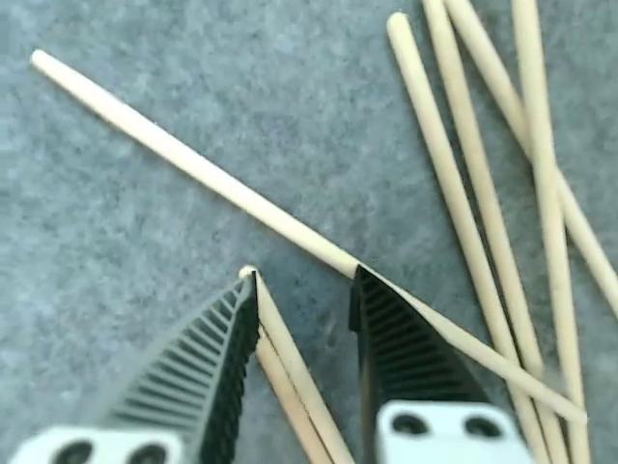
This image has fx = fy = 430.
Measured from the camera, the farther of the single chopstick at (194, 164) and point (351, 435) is point (351, 435).
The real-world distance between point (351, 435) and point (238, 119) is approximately 11 cm.
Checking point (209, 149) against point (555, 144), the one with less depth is point (209, 149).
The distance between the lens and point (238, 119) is 12 cm.
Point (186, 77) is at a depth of 12 cm.
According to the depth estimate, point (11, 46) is 11 cm from the camera.
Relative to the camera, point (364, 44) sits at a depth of 12 cm.
